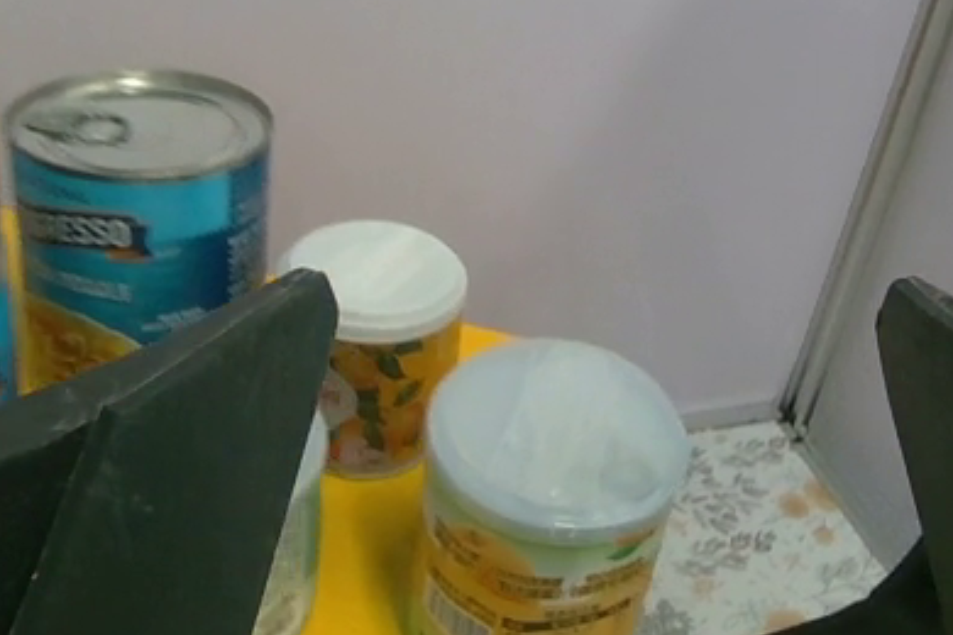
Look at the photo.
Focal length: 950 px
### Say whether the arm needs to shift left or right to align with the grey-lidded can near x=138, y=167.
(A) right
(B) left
B

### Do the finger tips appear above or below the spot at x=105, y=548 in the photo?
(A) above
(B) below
A

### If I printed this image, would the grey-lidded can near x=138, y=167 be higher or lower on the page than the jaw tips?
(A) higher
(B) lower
A

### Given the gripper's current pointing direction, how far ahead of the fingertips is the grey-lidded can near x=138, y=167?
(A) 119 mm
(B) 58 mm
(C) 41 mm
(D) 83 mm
A

